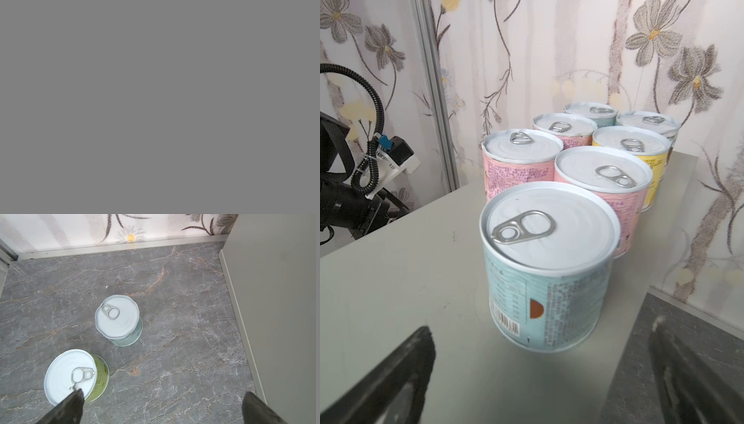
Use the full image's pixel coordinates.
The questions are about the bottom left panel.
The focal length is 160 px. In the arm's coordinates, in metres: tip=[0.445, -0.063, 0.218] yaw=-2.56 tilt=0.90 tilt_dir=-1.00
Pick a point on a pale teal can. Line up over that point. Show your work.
Pale teal can: at (118, 319)
Where the gripper would land: (157, 390)
Offset right in the image: about -0.068 m
Offset up in the image: about 0.103 m
Image right, in the arm's axes = (cos(yaw), sin(yaw)) = (cos(-2.56), sin(-2.56)) = (-0.836, -0.549)
Image up, in the arm's axes = (-sin(yaw), cos(yaw)) = (0.549, -0.836)
Move = offset right * image right + offset up * image up = -0.068 * (-0.836, -0.549) + 0.103 * (0.549, -0.836) = (0.113, -0.049) m
New position = tip + move = (0.445, -0.063) + (0.113, -0.049) = (0.558, -0.112) m
Length of the move = sqrt(0.113^2 + (-0.049)^2) = 0.123 m
Lined up already (within 0.02 m)? 0.123 >= 0.02, so no
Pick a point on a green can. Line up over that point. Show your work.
Green can: at (75, 375)
Where the gripper would land: (157, 390)
Offset right in the image: about -0.122 m
Offset up in the image: about 0.020 m
Image right, in the arm's axes = (cos(yaw), sin(yaw)) = (cos(-2.56), sin(-2.56)) = (-0.836, -0.549)
Image up, in the arm's axes = (-sin(yaw), cos(yaw)) = (0.549, -0.836)
Move = offset right * image right + offset up * image up = -0.122 * (-0.836, -0.549) + 0.020 * (0.549, -0.836) = (0.113, 0.050) m
New position = tip + move = (0.445, -0.063) + (0.113, 0.050) = (0.558, -0.013) m
Length of the move = sqrt(0.113^2 + 0.050^2) = 0.124 m
Lined up already (within 0.02 m)? 0.124 >= 0.02, so no
